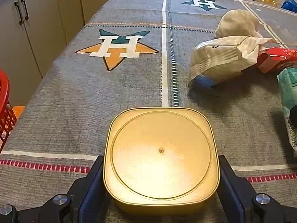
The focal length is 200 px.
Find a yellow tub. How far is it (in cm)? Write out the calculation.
Pixel: (161, 156)
Opposite edges: (105, 160), (218, 160)
Size in pixels = 218 - 105 = 113 px
Actual size ~ 6.2 cm
Distance = focal length * actual size / size in pixels = 200 * 6.2 / 113 = 11.0 cm
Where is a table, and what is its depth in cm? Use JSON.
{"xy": [65, 92], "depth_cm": 17.9}
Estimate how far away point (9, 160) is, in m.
0.123
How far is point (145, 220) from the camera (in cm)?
10.7
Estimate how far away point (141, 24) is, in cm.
29.8
